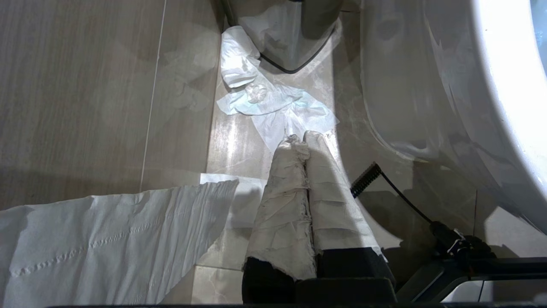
Operator: is pixel (133, 134) closer than 20 cm to the camera
Robot: Nope.
Operator: Which has the larger depth value, pixel (136, 198) or pixel (252, 159)?
Robot: Pixel (252, 159).
Operator: the depth at pixel (495, 165)?
Robot: 24.0 cm.
Operator: Is pixel (114, 235) nearer to the point the photo was taken from than pixel (223, 115)?
Robot: Yep.
Operator: Quick one: depth of pixel (235, 20)?
Robot: 59.9 cm.
